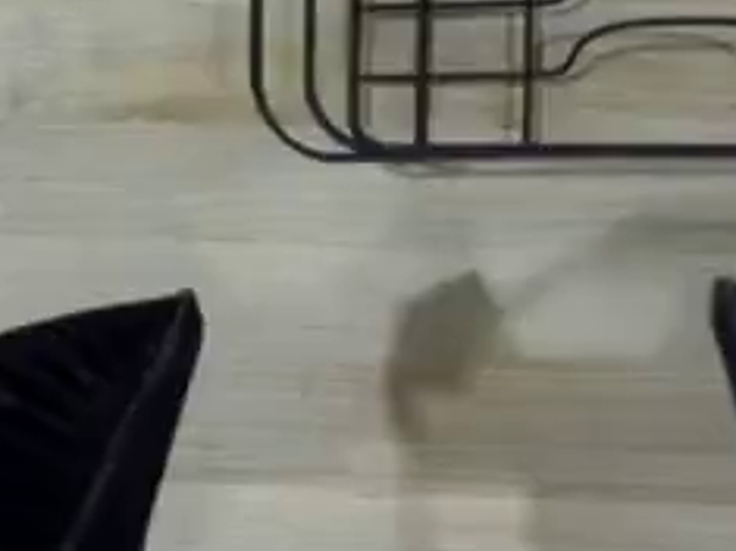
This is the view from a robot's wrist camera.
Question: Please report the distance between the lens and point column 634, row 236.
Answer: 16.6 in

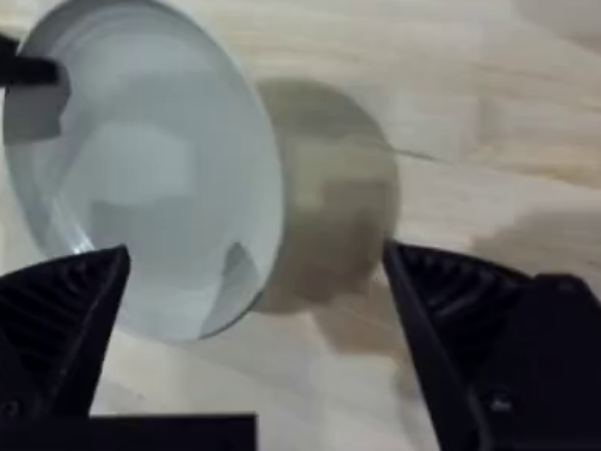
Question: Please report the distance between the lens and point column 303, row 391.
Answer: 16.2 in

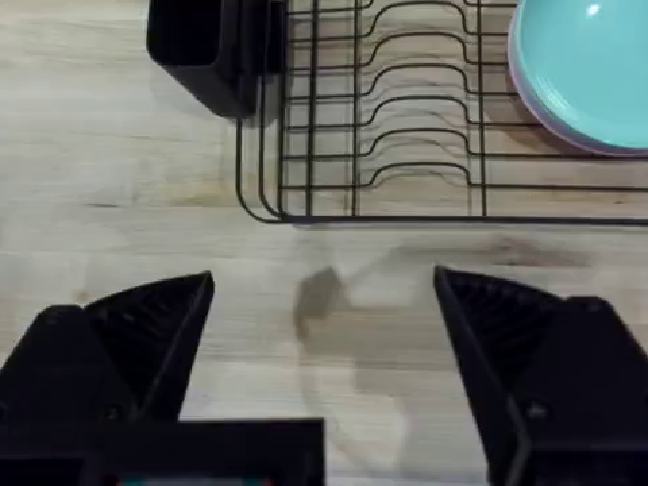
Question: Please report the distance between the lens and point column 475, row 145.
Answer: 17.3 in

